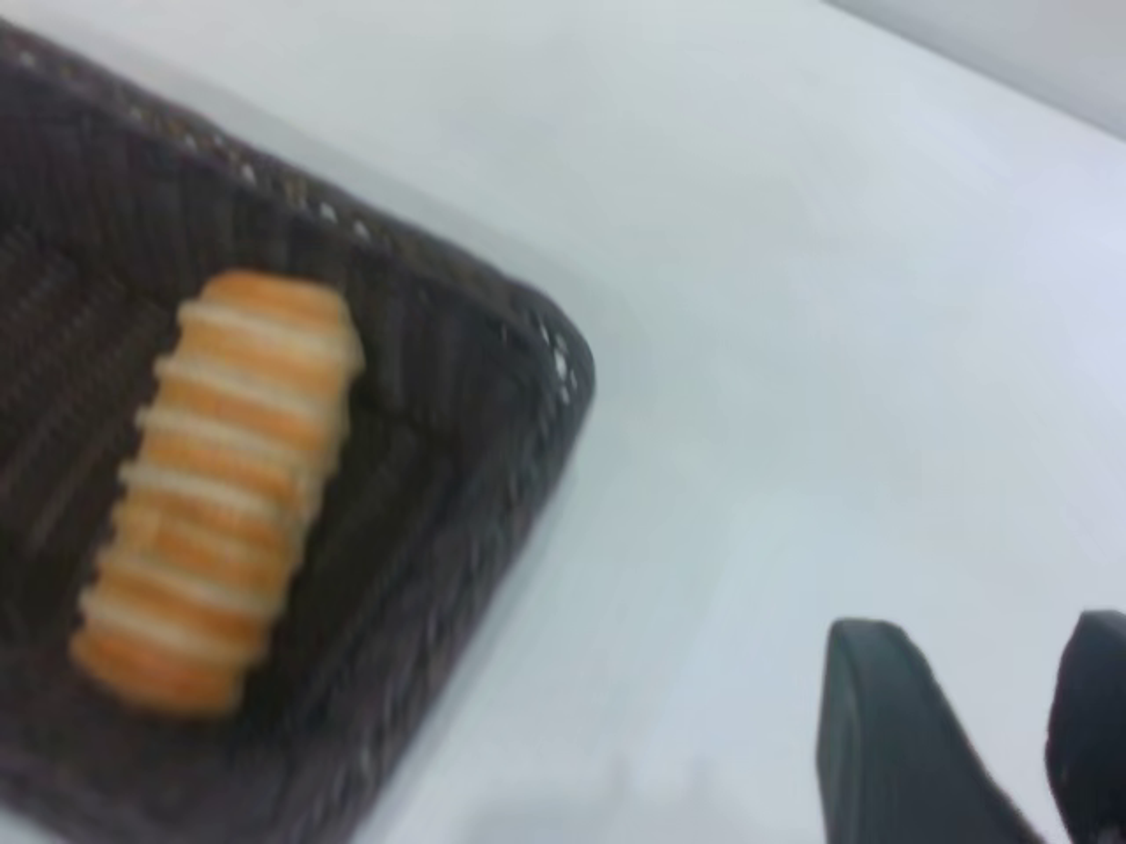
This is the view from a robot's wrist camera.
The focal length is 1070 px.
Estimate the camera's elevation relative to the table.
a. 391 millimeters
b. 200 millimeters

a

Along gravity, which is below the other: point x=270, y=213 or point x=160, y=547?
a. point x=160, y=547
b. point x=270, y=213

a

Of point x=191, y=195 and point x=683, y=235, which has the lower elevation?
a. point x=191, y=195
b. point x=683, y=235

b

